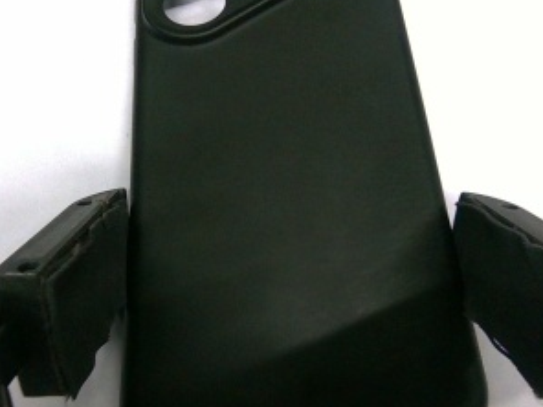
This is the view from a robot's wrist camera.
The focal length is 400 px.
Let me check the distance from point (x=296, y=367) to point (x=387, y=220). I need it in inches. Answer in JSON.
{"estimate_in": 1.4}

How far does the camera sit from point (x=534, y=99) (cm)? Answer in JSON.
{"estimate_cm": 13.9}

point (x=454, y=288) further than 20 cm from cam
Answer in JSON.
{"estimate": false}

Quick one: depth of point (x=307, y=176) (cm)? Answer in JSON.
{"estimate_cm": 9.0}

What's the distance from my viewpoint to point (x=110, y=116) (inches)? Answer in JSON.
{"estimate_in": 5.1}

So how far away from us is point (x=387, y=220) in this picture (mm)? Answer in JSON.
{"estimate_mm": 88}

